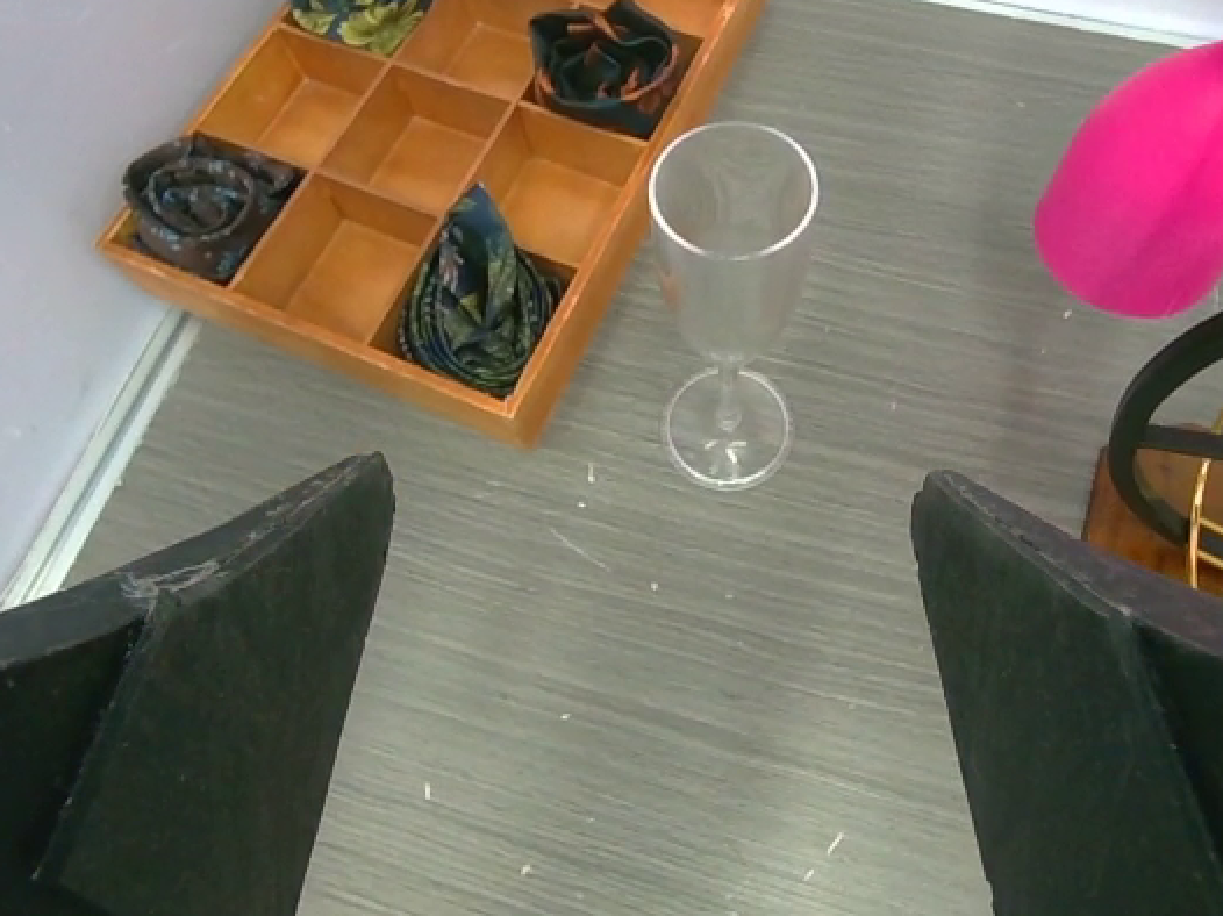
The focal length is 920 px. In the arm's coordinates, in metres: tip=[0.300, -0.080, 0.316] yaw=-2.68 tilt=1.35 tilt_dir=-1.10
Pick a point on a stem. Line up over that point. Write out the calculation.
Stem: at (726, 414)
Where the gripper would land: (679, 709)
Offset right in the image ≈ 0.026 m
Offset up in the image ≈ 0.146 m
Image right, in the arm's axes = (cos(yaw), sin(yaw)) = (cos(-2.68), sin(-2.68)) = (-0.895, -0.445)
Image up, in the arm's axes = (-sin(yaw), cos(yaw)) = (0.445, -0.895)
Move = offset right × image right + offset up × image up = 0.026 × (-0.895, -0.445) + 0.146 × (0.445, -0.895) = (0.042, -0.142) m
New position = tip + move = (0.300, -0.080) + (0.042, -0.142) = (0.342, -0.222) m
Length of the move = √(0.042² + (-0.142)²) = 0.148 m
Lined up to begin with (within 0.02 m)? 0.148 ≥ 0.02, so no
